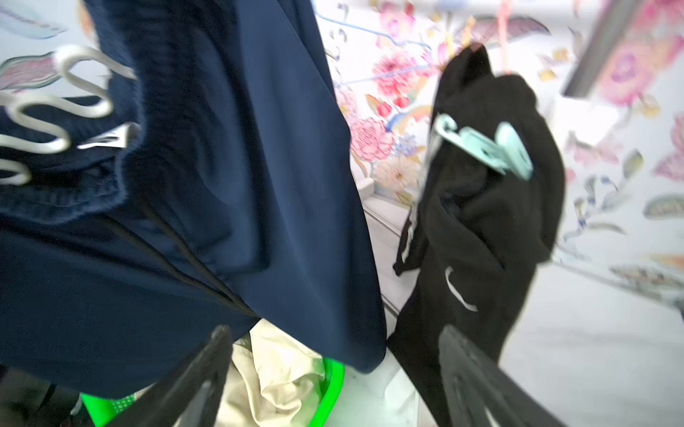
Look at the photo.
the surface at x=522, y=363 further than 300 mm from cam Yes
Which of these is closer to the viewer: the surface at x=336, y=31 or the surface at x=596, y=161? The surface at x=596, y=161
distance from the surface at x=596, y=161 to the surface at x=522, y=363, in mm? 385 mm
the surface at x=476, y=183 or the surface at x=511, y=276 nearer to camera The surface at x=511, y=276
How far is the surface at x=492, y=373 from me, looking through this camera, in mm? 69 mm
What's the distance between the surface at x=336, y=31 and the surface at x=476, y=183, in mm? 591 mm
